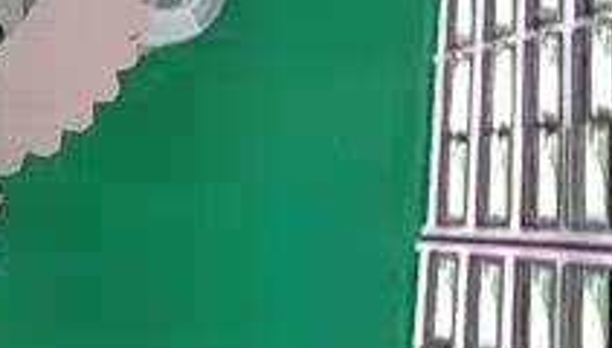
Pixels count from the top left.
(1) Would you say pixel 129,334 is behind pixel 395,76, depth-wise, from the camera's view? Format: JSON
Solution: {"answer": false}
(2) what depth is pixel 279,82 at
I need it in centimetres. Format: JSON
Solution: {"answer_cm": 48.9}
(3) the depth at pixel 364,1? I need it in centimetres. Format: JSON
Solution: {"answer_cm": 54.8}
